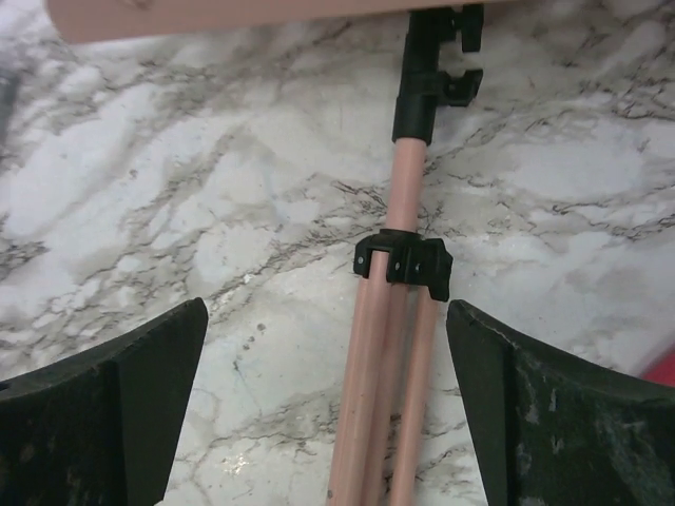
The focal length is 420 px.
What direction, left or right, puts the gripper in line with the black clamp at (420, 263)?
right

How far into the scene is the black clamp at (420, 263), counting from the camera (inches)? No need to be exact. Spell it out.
nine inches

